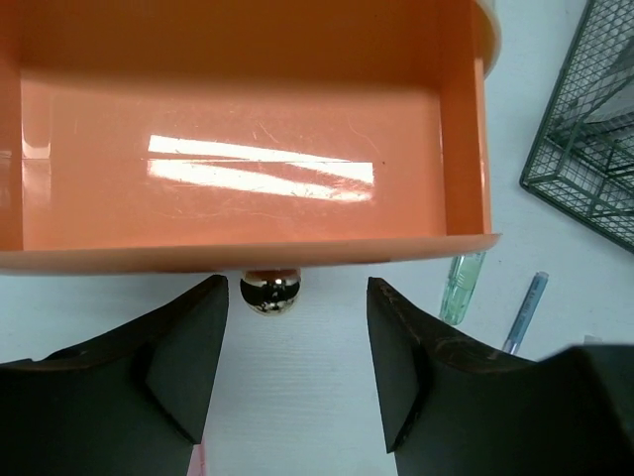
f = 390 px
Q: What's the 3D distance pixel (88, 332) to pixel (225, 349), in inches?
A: 4
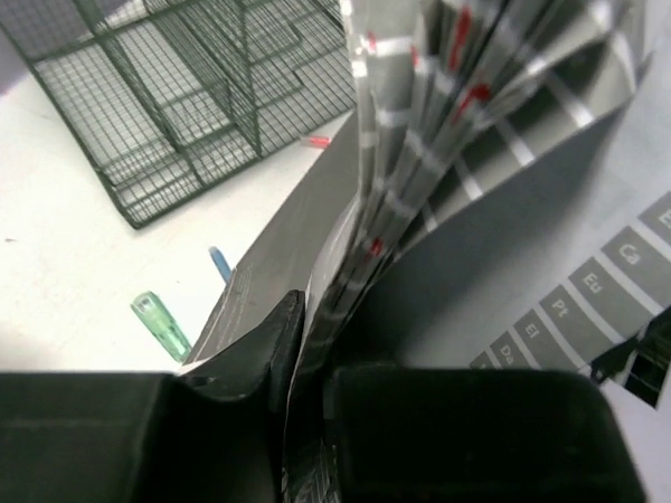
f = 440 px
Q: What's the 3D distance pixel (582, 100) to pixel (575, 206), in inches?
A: 1
